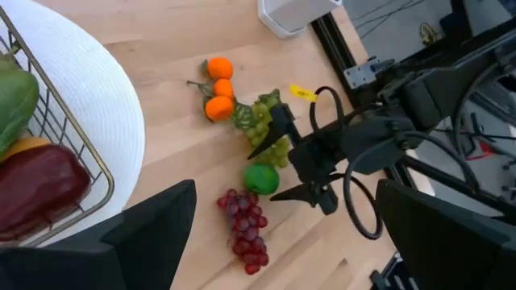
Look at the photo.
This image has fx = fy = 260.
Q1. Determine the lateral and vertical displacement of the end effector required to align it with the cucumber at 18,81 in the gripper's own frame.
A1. Left 21.6cm, up 3.3cm

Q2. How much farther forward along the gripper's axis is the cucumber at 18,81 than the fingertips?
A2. 12.9cm

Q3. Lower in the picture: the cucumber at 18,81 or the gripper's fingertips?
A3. The gripper's fingertips

